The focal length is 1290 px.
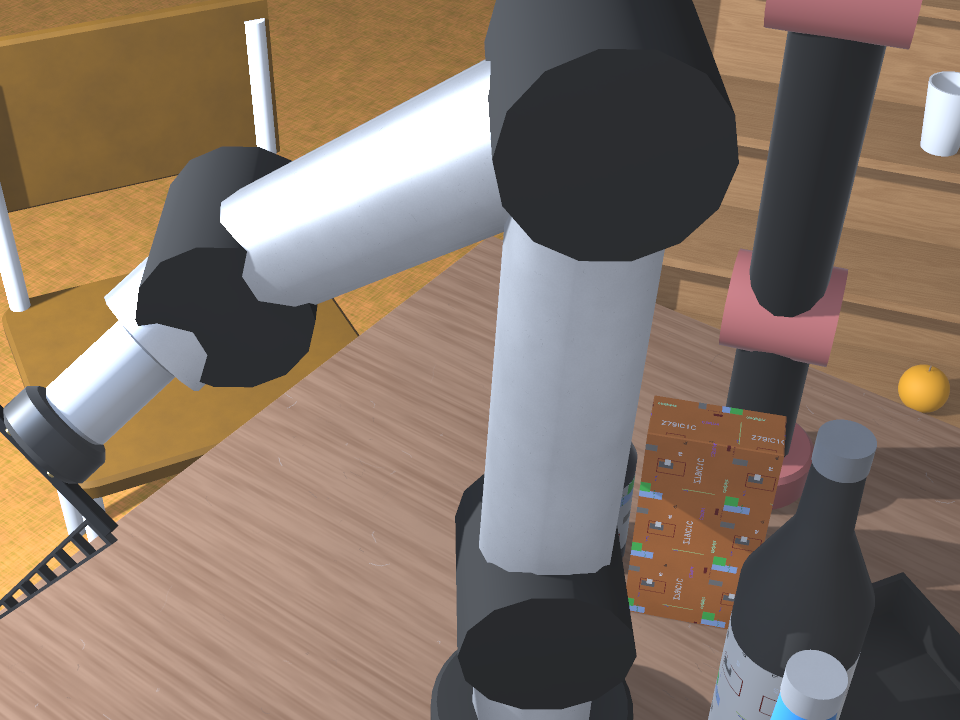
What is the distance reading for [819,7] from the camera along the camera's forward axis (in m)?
0.702

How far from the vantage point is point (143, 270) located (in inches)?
29.76

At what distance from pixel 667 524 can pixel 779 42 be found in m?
1.190

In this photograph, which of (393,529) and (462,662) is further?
(393,529)

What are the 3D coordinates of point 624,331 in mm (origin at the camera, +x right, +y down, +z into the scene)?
(69, -14, 619)

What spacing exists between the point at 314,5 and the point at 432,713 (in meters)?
3.183

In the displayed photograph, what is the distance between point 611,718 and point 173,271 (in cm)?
40.2

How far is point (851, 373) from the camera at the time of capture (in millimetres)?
2104

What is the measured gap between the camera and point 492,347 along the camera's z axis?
1.201 meters

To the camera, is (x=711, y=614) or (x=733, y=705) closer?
(x=733, y=705)

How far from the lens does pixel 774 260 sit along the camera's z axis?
893 millimetres

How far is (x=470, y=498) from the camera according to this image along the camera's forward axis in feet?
2.612

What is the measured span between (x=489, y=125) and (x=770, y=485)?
0.384m

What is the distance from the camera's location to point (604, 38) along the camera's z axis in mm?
510

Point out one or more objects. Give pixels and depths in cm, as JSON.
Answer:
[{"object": "box", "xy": [701, 507], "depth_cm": 87.8}]

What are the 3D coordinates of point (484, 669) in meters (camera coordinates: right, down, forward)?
(0.003, 0.178, 0.744)

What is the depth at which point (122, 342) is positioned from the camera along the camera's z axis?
0.757 metres

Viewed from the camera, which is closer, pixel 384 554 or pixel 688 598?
pixel 688 598
